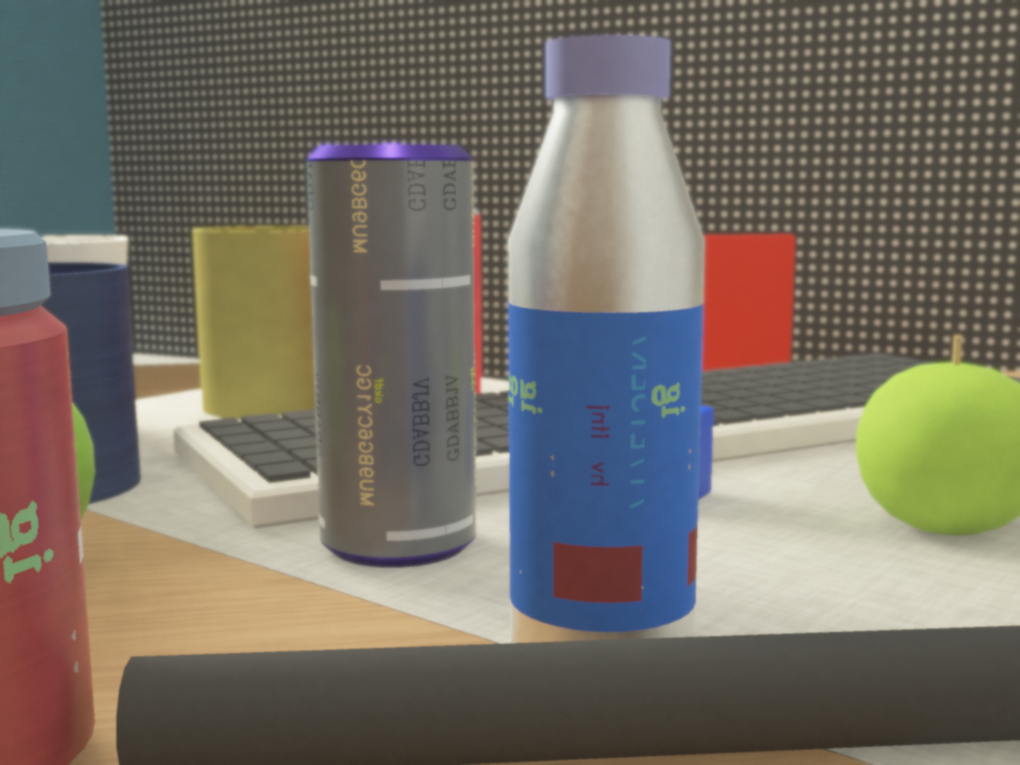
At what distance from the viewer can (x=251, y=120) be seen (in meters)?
4.609

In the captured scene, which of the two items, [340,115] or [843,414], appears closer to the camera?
[843,414]

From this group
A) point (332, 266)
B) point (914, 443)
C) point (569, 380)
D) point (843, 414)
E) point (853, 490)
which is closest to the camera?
point (569, 380)

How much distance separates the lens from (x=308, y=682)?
0.767ft

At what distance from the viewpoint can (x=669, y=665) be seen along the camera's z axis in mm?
240

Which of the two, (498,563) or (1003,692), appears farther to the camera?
(498,563)

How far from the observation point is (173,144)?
15.727 feet

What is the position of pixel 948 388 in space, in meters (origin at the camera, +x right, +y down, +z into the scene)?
(0.146, 0.002, 0.384)

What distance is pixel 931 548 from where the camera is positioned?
1.274 ft

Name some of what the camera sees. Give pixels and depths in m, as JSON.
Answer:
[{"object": "bottle", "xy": [604, 359], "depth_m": 0.268}, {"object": "mug", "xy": [254, 320], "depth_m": 0.592}]

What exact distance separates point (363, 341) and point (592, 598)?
0.120m

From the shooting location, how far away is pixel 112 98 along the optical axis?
4893 millimetres

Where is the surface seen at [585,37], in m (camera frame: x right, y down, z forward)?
(0.017, -0.080, 0.266)

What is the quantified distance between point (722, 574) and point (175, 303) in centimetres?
481.8

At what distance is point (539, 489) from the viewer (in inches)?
11.04

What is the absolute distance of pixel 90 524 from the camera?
421 millimetres

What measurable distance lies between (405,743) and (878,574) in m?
0.190

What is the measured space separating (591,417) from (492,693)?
0.228 feet
